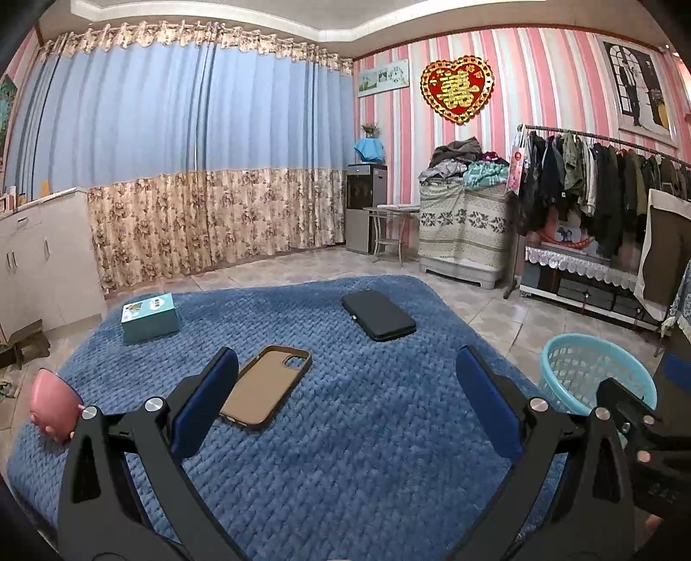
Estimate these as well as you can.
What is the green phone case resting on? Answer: The phone case is brown; it rests on a blue cover.
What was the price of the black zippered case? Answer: The photo cannot show its price.
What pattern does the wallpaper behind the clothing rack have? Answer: Vertical pink and white stripes.
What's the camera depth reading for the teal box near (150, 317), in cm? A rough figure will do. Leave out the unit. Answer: 36
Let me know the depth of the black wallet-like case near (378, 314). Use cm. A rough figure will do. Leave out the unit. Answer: 46
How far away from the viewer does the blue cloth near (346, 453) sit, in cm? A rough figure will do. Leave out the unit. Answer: 21
